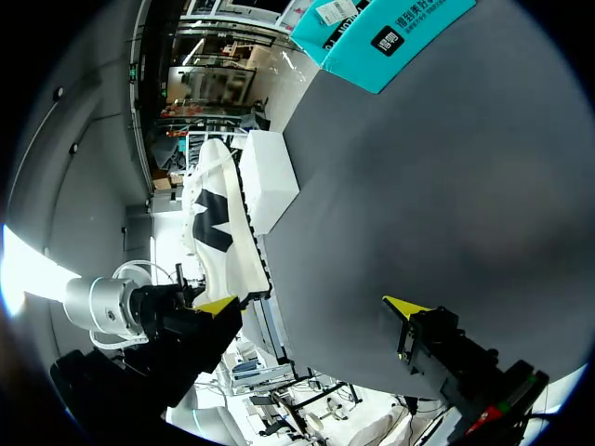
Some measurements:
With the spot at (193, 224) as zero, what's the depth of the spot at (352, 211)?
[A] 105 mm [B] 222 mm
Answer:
B
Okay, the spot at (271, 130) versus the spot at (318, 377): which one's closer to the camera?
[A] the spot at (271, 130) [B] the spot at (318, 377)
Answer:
B
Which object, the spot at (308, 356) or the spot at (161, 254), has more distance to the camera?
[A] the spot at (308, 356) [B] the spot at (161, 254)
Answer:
B
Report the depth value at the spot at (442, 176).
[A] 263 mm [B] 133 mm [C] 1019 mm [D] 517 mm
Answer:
A
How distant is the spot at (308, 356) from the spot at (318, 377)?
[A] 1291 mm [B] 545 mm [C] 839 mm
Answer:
A
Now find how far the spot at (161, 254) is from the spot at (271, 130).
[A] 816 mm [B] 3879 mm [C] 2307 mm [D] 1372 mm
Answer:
B
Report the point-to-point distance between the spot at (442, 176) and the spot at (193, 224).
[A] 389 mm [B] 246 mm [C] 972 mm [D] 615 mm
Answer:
A
